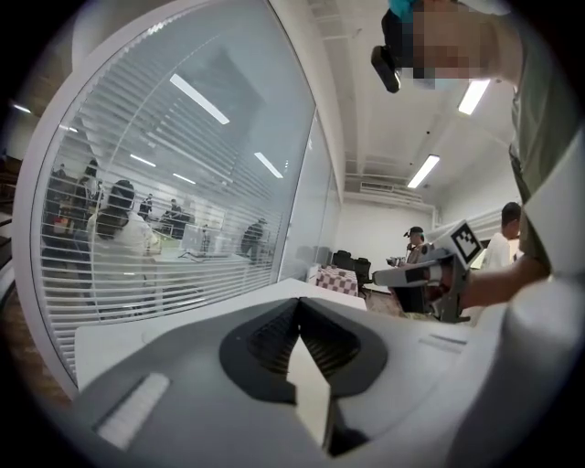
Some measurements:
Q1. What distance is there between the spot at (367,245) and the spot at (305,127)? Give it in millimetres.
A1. 3682 mm

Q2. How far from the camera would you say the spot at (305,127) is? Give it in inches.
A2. 38.2 in

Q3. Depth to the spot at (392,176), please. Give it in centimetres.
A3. 312.3 cm

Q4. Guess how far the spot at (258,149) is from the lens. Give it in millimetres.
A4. 564 mm

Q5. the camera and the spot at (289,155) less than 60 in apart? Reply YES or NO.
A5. YES

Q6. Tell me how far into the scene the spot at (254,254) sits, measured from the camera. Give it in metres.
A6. 0.683 m

